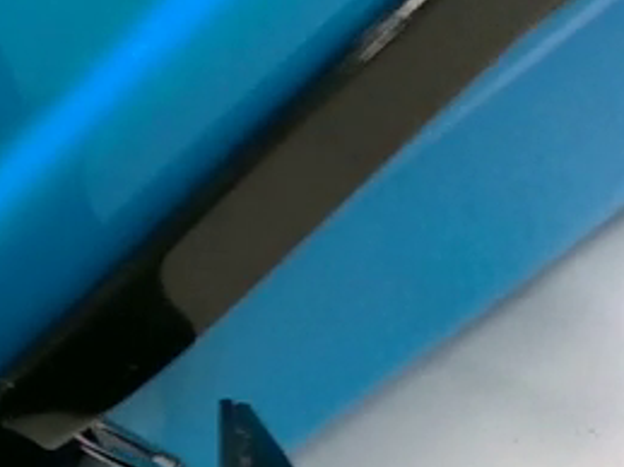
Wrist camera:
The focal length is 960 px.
1. What's the depth of the spot at pixel [251, 54] in this frame? In centimetres, please.
Roughly 9.2 centimeters.
2. What's the as-the-crow-flies distance from the spot at pixel [567, 261] to the spot at pixel [492, 297]? In centimetres, please.
Roughly 2.6 centimeters.
3. Determine whether the spot at pixel [567, 261] or the spot at pixel [249, 167] is closer to the camera.
The spot at pixel [249, 167].
4. Is the spot at pixel [492, 297] less than 50 centimeters from the camera?
Yep.
5. Quick one: depth of the spot at pixel [283, 374]? In centimetres, please.
Roughly 16.4 centimeters.
6. Distance, the spot at pixel [249, 167] to the spot at pixel [251, 54]? In centimetres, please.
Roughly 1.2 centimeters.
